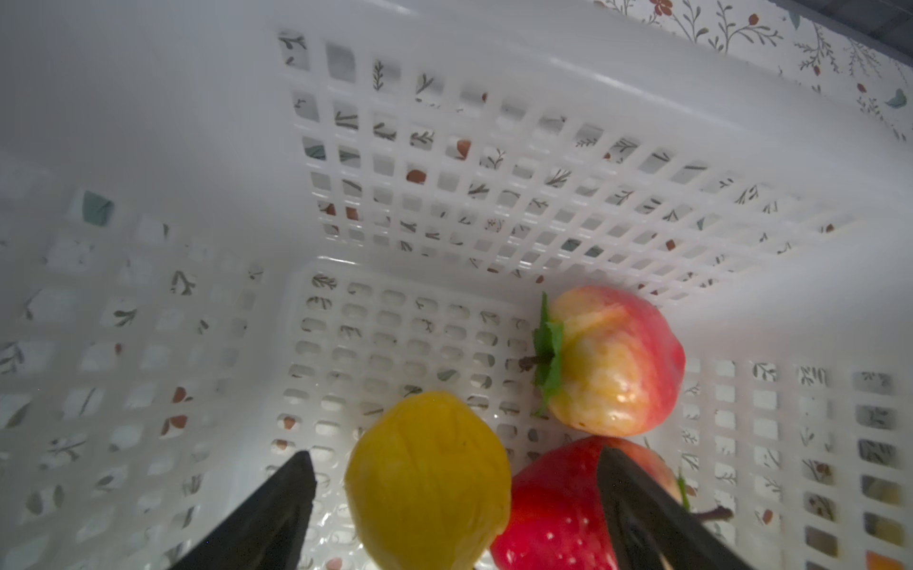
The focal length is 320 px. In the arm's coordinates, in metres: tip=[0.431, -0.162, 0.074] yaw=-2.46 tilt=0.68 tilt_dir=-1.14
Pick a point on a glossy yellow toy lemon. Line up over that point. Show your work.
Glossy yellow toy lemon: at (429, 479)
Spot straight below the gripper: (452, 466)
Error right in the picture ≈ -0.007 m
Error up in the picture ≈ -0.002 m
Picture right, in the arm's axes = (cos(yaw), sin(yaw)) = (cos(-2.46), sin(-2.46)) = (-0.777, -0.630)
Picture up, in the arm's axes = (-sin(yaw), cos(yaw)) = (0.630, -0.777)
Move = error right * picture right + error up * picture up = -0.007 * (-0.777, -0.630) + (-0.002) * (0.630, -0.777) = (0.004, 0.006) m
New position = tip + move = (0.431, -0.162) + (0.004, 0.006) = (0.435, -0.156) m
Length of the move = sqrt(0.004^2 + 0.006^2) = 0.007 m
Lined up before the move (within 0.02 m)? 0.007 < 0.02, so yes
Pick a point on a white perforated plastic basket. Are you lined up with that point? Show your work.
White perforated plastic basket: at (493, 147)
Spot straight below the gripper: (452, 466)
Error right in the picture ≈ 0.008 m
Error up in the picture ≈ 0.086 m
Picture right, in the arm's axes = (cos(yaw), sin(yaw)) = (cos(-2.46), sin(-2.46)) = (-0.777, -0.630)
Picture up, in the arm's axes = (-sin(yaw), cos(yaw)) = (0.630, -0.777)
Move = error right * picture right + error up * picture up = 0.008 * (-0.777, -0.630) + 0.086 * (0.630, -0.777) = (0.048, -0.072) m
New position = tip + move = (0.431, -0.162) + (0.048, -0.072) = (0.479, -0.234) m
Length of the move = sqrt(0.048^2 + (-0.072)^2) = 0.087 m
Lined up (within 0.02 m)? 0.087 >= 0.02, so no
